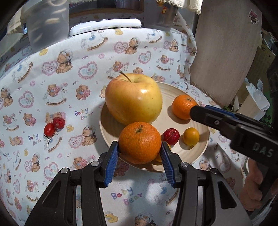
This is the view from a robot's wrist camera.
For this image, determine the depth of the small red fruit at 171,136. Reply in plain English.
The estimated depth of the small red fruit at 171,136 from the camera is 15.3 cm.

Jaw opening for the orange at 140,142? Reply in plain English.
Width-wise, the orange at 140,142 comes in at 4.5 cm.

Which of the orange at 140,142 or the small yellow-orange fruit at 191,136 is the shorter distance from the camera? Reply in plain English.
In this photo, of the orange at 140,142 and the small yellow-orange fruit at 191,136, the one closer to the camera is the orange.

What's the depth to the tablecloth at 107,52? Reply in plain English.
The depth of the tablecloth at 107,52 is 16.2 cm.

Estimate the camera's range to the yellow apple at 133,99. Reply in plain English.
The yellow apple at 133,99 lies at roughly 12.8 cm from the camera.

